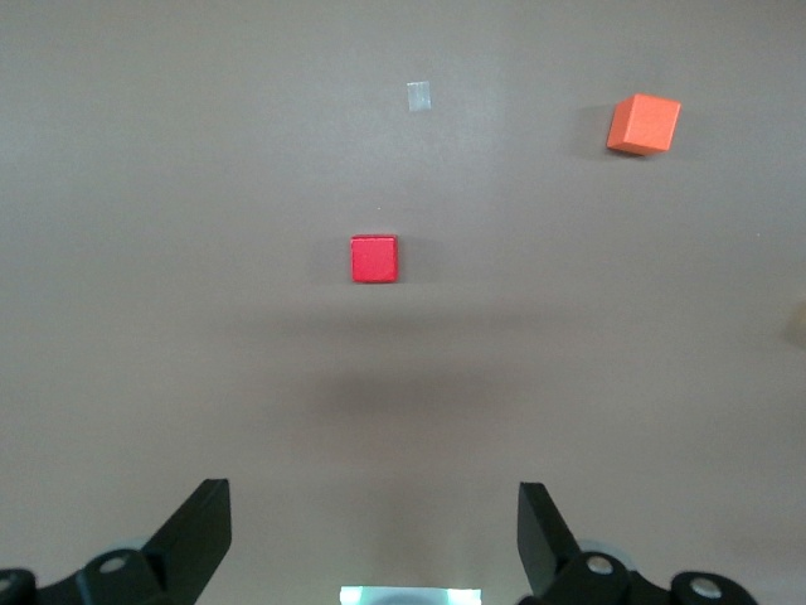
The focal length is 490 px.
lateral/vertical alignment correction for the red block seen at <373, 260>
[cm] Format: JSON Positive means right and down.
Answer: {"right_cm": -2.7, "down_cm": -8.1}
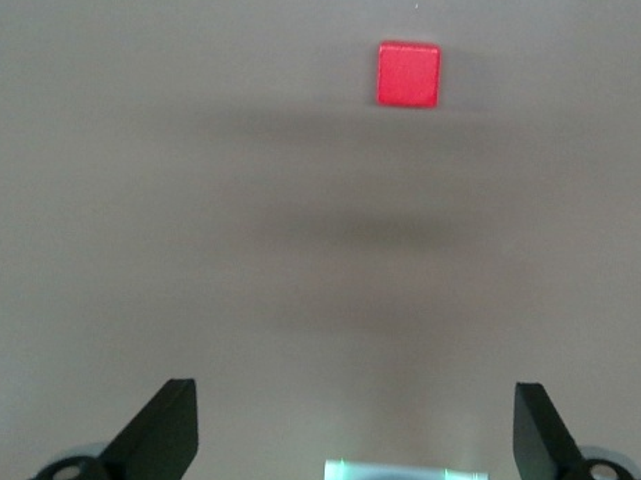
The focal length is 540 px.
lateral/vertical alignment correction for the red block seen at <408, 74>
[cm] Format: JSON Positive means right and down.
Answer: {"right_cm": 2.4, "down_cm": -13.1}
